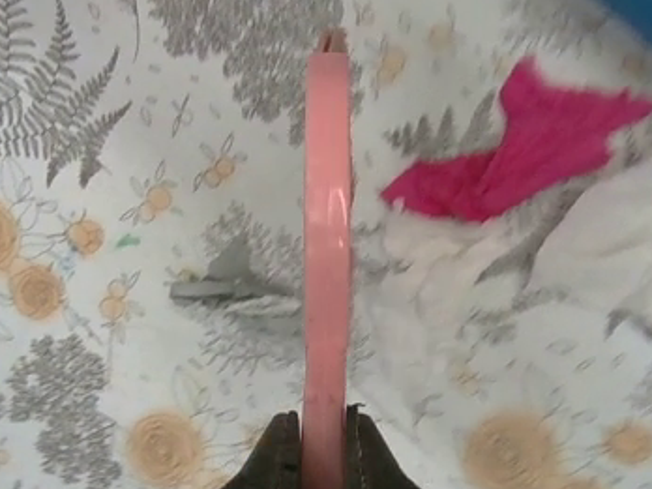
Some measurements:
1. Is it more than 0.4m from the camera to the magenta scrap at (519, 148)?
No
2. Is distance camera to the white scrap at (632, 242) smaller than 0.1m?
No
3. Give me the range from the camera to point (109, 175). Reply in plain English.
Point (109, 175) sits about 0.379m away.
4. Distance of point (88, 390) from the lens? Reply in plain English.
Somewhere near 0.374m.
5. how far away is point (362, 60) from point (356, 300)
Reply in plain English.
Close to 0.114m.
